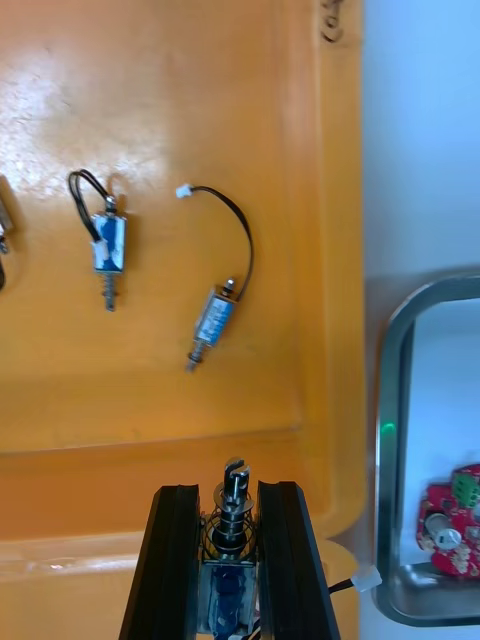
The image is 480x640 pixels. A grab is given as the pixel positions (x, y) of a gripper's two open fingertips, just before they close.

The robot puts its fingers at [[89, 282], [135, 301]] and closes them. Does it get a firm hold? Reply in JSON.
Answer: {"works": true}

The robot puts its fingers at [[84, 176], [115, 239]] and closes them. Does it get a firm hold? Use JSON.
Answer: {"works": false, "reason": "finger_hits_object"}

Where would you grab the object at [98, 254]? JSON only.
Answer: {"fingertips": [[77, 250], [153, 231]]}

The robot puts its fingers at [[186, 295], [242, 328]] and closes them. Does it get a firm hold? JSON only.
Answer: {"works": true}

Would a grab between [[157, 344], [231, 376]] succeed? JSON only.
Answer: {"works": false, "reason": "blocked"}

